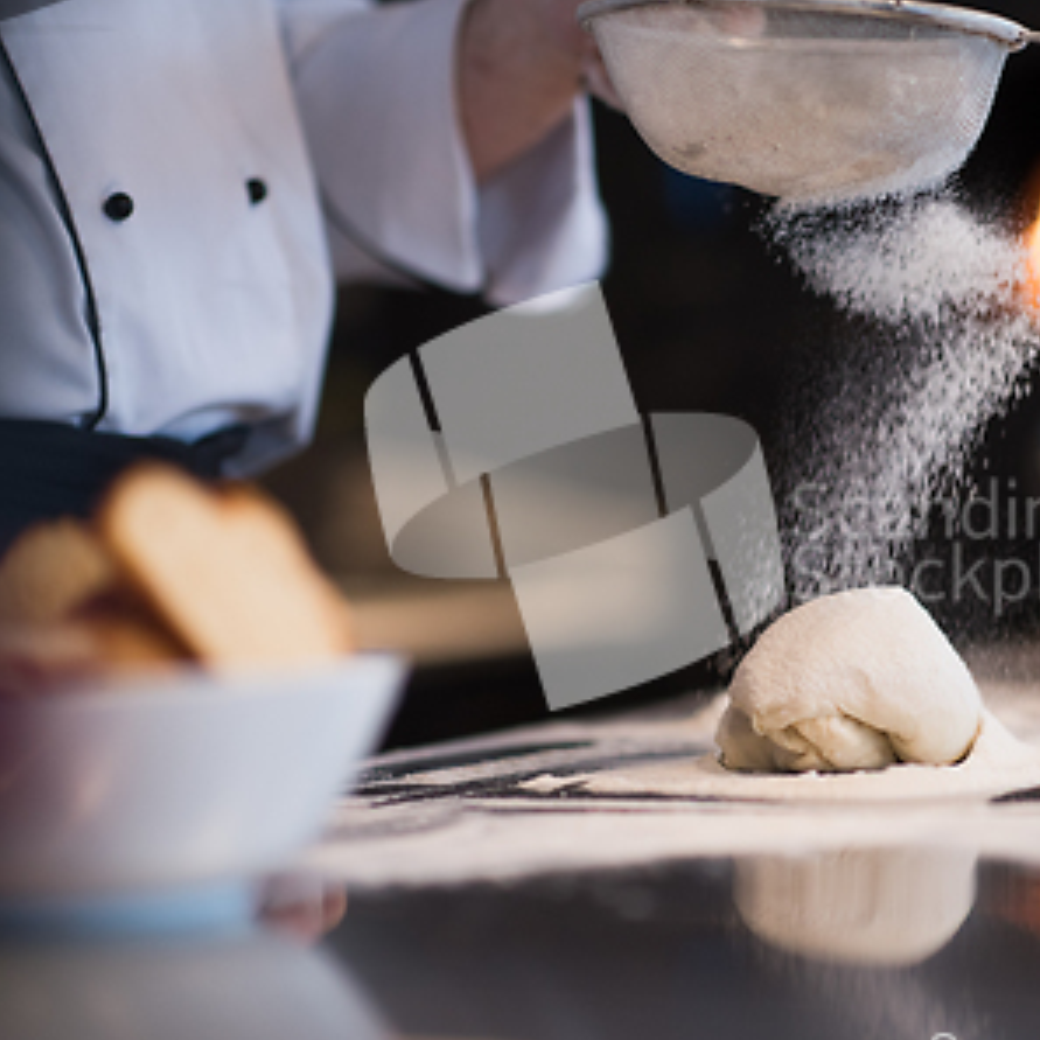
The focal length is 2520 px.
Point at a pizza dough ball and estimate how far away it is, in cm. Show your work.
Position in the image: (852, 691)
Edges: (730, 705), (971, 677)
Size in the image = √((971 − 730)² + (705 − 677)²) = 243 px
Actual size ≈ 11.5 cm
Depth = focal length × actual size ÷ size in the image = 2520 × 11.5 ÷ 243 = 119.3 cm
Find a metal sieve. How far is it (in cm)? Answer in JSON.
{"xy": [803, 85], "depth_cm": 121.3}
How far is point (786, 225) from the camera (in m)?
1.29
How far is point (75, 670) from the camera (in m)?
0.84
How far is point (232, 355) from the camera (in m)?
1.40
